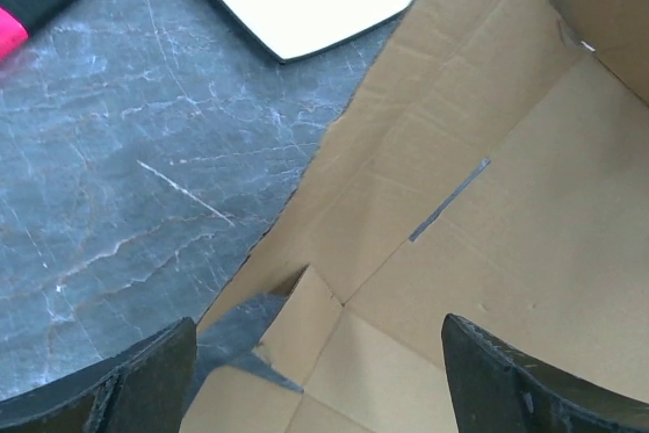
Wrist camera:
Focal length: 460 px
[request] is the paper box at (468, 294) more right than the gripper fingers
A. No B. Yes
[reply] B.
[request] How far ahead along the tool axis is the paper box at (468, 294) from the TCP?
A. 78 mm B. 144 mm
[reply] A.
